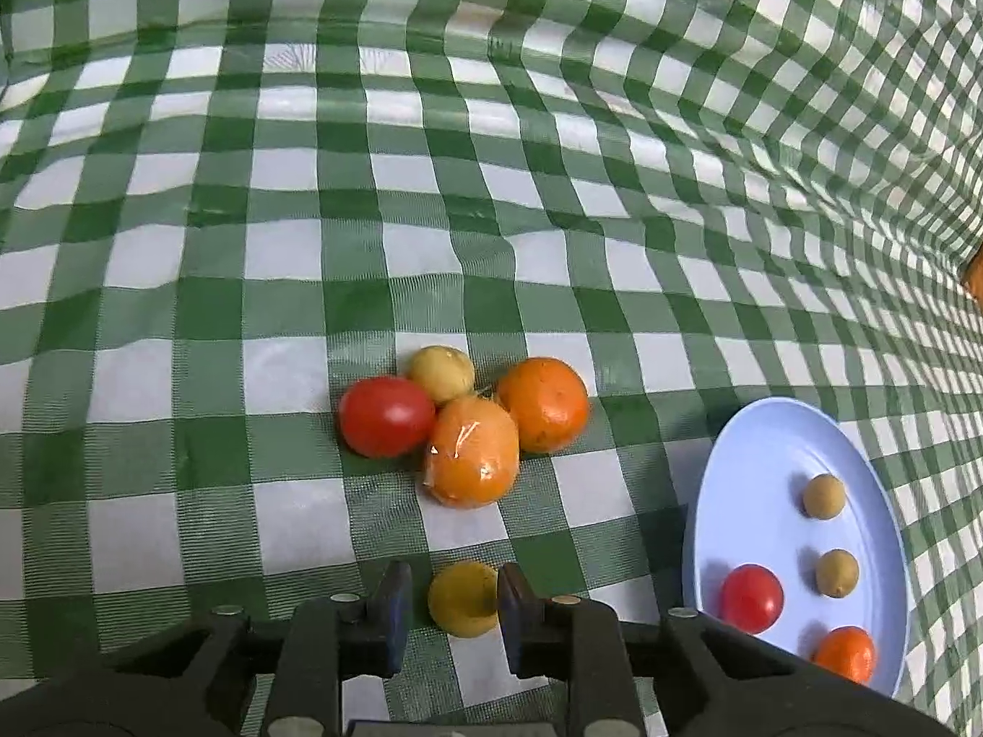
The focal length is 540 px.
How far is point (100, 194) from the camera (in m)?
0.187
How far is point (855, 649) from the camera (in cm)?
20.0
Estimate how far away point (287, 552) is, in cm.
17.1
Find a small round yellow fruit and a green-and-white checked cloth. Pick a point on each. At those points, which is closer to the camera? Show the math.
Small round yellow fruit: pixel (463, 599), depth ≈ 17.0 cm
Green-and-white checked cloth: pixel (256, 252), depth ≈ 20.2 cm
Comparison: 17.0 < 20.2
Closer: small round yellow fruit
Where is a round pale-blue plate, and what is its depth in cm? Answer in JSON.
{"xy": [747, 461], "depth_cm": 24.6}
